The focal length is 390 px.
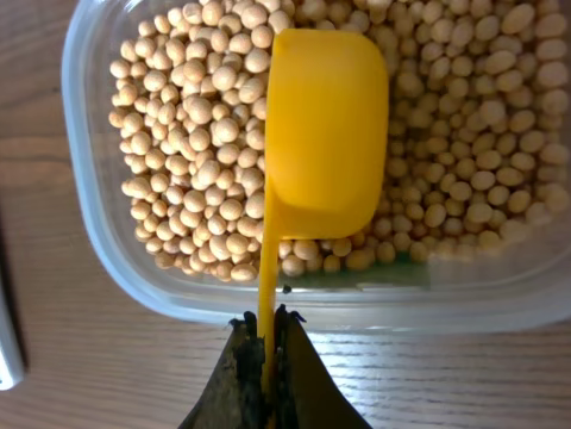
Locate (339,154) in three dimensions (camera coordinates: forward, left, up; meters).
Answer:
(0.100, -0.014, 0.015)

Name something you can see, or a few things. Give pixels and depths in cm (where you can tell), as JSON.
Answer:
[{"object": "clear rounded-rectangular plastic tub", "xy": [142, 279]}, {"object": "bright yellow plastic scoop", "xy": [325, 131], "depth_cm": 9.8}]

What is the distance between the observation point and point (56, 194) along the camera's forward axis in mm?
228

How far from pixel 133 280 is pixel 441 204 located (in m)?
0.104

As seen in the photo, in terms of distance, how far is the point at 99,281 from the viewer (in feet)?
0.749

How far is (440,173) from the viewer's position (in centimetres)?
12.2

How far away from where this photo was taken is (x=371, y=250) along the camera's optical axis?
0.125 metres

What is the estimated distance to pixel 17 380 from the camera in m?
0.252

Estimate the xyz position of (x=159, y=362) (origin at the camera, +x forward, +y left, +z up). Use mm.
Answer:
(224, 75, -88)

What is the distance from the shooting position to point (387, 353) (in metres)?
0.184

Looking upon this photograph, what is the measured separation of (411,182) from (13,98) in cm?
24.1

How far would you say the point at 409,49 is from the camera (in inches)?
4.60

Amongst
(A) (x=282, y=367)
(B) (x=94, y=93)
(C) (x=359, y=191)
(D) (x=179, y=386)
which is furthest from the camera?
(D) (x=179, y=386)

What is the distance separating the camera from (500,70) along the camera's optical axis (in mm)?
113

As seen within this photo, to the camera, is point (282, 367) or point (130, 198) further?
point (130, 198)

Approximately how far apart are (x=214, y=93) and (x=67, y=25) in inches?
5.68

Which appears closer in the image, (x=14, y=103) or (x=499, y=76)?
(x=499, y=76)

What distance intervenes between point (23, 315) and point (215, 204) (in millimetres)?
214
